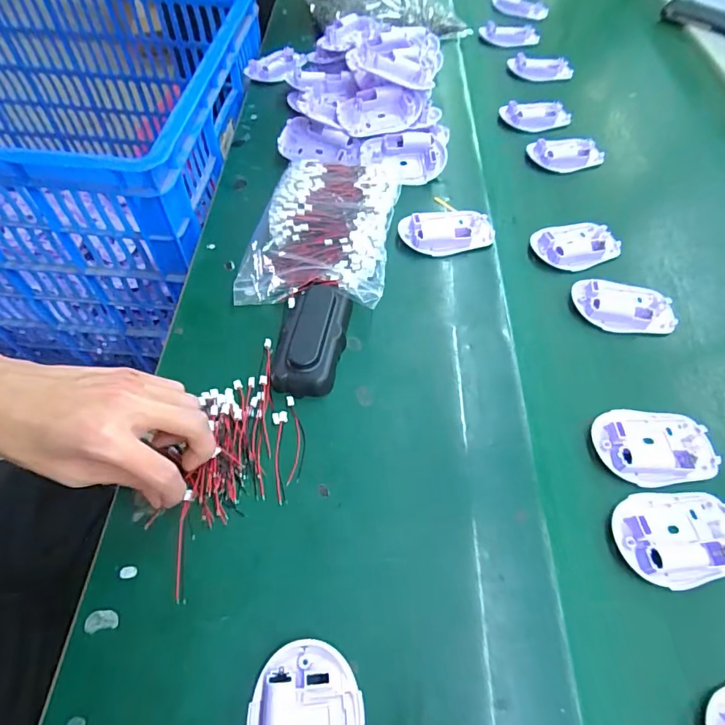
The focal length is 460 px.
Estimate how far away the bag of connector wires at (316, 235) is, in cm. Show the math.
Endpoints: (241, 260), (387, 259)
True size ~ 14.4 cm
Size in pixels = sqrt((387 - 241)**2 + (260 - 259)**2) = 146 px
Distance = focal length * true size / size in pixels = 460 * 14.4 / 146 = 45.4 cm
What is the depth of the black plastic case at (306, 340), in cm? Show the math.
Endpoints: (329, 284), (295, 398)
True size ~ 10.0 cm
Size in pixels = sqrt((329 - 295)**2 + (398 - 284)**2) = 119 px
Distance = focal length * true size / size in pixels = 460 * 10.0 / 119 = 38.7 cm
